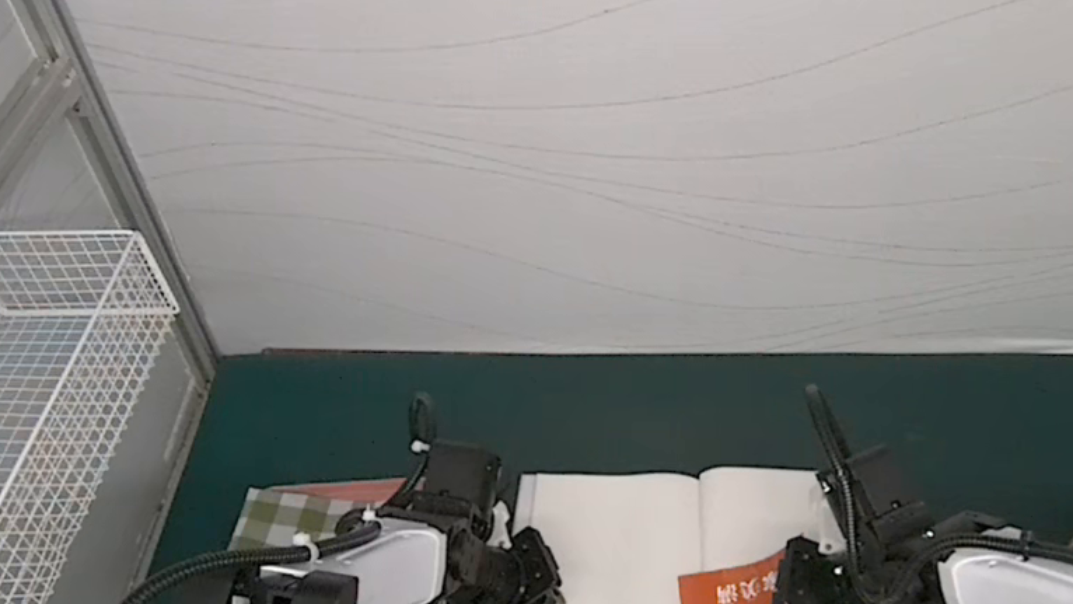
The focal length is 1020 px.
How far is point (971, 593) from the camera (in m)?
0.673
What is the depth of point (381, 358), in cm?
126.5
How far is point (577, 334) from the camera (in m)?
1.229
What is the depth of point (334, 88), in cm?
99.3
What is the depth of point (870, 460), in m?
0.783
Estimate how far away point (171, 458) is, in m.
1.188
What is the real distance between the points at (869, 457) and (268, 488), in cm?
65.3
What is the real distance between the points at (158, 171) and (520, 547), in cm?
55.7
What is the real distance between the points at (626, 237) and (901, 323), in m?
0.349
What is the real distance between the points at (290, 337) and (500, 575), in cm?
52.3
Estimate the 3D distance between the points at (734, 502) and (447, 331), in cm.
41.4
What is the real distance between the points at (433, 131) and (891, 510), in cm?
61.0
